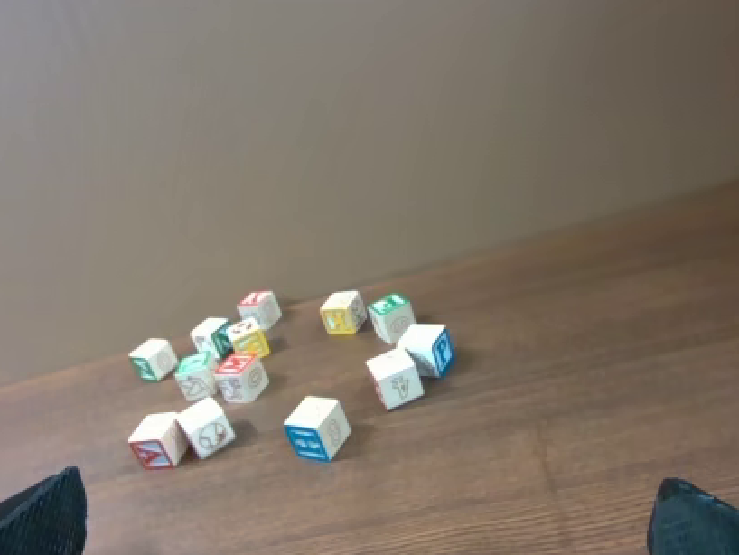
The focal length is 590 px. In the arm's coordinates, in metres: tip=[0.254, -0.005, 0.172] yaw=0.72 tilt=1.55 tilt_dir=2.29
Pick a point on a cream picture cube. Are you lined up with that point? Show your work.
Cream picture cube: pixel (315, 422)
Where the gripper would land if it went straight down: below the image
Gap right in the image ≈ -0.083 m
Gap up in the image ≈ 0.242 m
Image right, in the arm's axes = (cos(yaw), sin(yaw)) = (cos(0.72), sin(0.72)) = (0.752, 0.659)
Image up, in the arm's axes = (-sin(yaw), cos(yaw)) = (-0.659, 0.752)
Move = gap right * image right + gap up * image up = -0.083 * (0.752, 0.659) + 0.242 * (-0.659, 0.752) = (-0.222, 0.127) m
Goal = tip + move = (0.254, -0.005) + (-0.222, 0.127) = (0.032, 0.122) m
Length of the move = sqrt((-0.222)^2 + 0.127^2) = 0.256 m
Lined up (within 0.02 m)? 0.256 >= 0.02, so no
